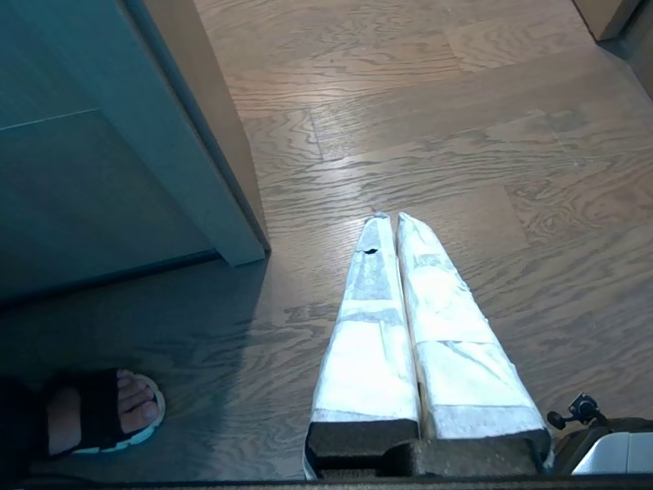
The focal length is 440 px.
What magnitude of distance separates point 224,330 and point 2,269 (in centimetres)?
31.7

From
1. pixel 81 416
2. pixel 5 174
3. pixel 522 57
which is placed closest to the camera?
pixel 5 174

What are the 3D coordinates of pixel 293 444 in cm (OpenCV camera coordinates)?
(-4.8, 29.8, 65.8)

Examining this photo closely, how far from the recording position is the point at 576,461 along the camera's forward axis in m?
0.405

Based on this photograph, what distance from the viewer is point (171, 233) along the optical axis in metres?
0.640

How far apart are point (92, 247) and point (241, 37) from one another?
0.598 metres

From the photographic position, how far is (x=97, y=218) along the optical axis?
1.842 ft

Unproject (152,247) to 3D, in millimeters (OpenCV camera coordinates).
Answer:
(-256, 4, 669)

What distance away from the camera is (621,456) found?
0.400 meters

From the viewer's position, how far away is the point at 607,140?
0.813 m

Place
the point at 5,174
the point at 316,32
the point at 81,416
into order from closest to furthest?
the point at 5,174 < the point at 81,416 < the point at 316,32

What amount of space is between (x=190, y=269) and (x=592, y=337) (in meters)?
0.680

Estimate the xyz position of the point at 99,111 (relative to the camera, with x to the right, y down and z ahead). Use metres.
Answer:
(-0.195, -0.115, 0.392)

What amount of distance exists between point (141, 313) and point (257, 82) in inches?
20.33

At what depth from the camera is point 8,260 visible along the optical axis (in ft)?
2.029

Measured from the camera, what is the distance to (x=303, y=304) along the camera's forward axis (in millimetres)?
742

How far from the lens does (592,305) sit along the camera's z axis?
0.699 m

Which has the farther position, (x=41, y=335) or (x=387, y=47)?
(x=387, y=47)

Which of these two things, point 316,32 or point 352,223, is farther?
point 316,32

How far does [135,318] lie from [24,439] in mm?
229

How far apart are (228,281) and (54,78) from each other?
0.456 m

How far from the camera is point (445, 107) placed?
0.875 metres

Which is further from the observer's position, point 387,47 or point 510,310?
point 387,47
